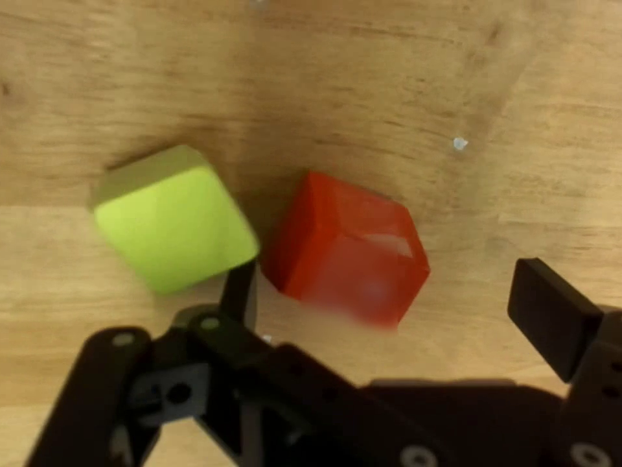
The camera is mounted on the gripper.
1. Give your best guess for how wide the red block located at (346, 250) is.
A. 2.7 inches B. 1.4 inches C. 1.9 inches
C. 1.9 inches
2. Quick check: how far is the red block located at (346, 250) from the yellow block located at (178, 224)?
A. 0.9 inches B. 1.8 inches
B. 1.8 inches
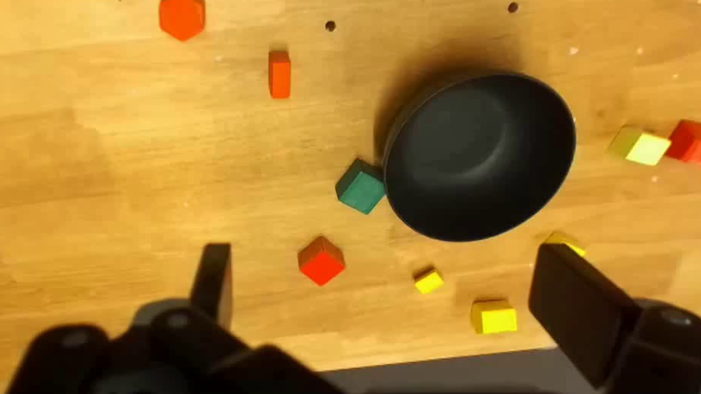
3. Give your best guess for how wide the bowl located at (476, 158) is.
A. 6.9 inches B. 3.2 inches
A. 6.9 inches
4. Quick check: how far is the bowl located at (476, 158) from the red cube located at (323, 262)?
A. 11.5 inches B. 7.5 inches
B. 7.5 inches
